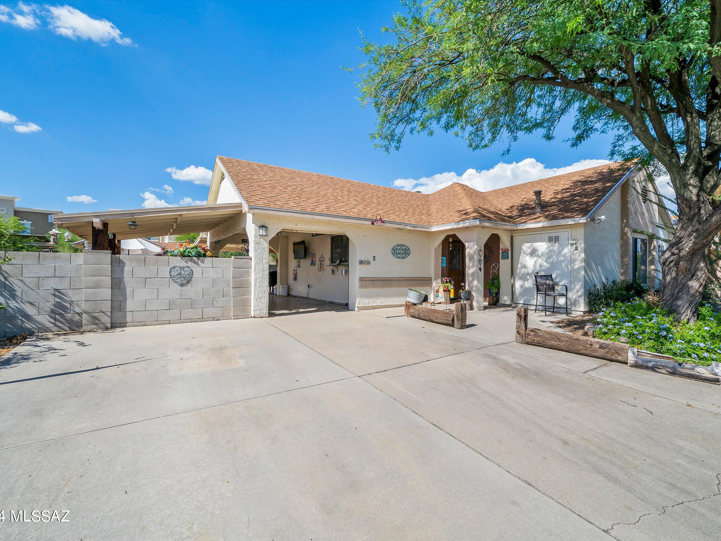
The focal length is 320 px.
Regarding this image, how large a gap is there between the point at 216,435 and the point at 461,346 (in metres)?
4.46

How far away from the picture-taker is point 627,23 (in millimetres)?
5111

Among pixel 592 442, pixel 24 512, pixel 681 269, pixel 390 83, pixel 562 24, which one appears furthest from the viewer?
pixel 390 83

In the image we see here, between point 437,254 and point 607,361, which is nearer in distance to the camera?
point 607,361

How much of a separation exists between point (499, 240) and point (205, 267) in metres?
10.5

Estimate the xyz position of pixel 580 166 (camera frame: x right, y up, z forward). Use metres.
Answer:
(11.75, 5.56, 16.64)

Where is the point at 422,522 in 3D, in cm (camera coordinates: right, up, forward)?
(39, -157, 196)

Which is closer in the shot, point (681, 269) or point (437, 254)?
point (681, 269)

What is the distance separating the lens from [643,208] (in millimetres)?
12536

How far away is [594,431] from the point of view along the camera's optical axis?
3034 mm

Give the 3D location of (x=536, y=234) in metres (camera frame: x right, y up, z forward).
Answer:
(6.22, 1.27, 11.06)

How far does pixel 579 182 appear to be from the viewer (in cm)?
1201

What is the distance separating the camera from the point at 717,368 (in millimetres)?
4149

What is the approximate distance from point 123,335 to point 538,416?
7.77 metres

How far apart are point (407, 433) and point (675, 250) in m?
6.52

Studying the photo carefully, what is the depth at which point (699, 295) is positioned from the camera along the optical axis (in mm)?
5679

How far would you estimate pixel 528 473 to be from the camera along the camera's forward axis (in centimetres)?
242

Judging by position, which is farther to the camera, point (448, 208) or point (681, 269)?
point (448, 208)

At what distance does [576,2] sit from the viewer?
15.8 ft

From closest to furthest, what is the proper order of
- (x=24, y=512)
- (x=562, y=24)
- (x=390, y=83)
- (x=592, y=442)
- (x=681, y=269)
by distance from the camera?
(x=24, y=512)
(x=592, y=442)
(x=562, y=24)
(x=681, y=269)
(x=390, y=83)

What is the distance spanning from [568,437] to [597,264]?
9610 mm

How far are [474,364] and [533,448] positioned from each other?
2260mm

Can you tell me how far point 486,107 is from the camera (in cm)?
867
